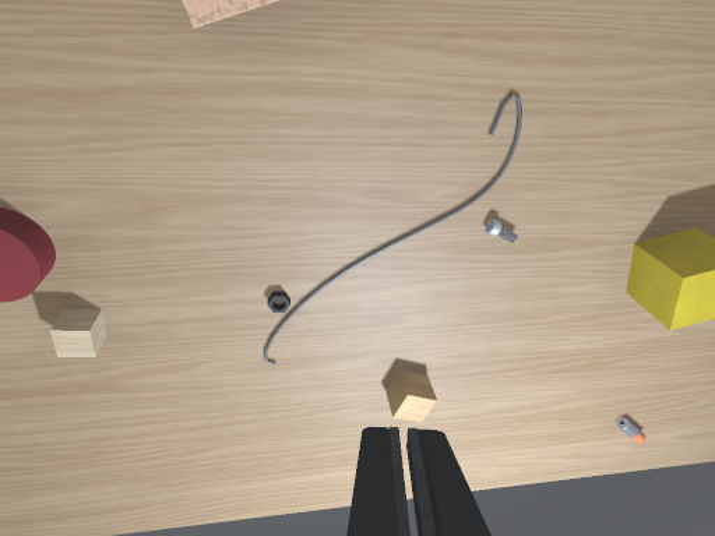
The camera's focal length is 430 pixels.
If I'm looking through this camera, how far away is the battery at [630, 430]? about 20.5 inches
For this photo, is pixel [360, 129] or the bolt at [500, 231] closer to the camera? pixel [360, 129]
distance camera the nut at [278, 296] about 13.7 inches
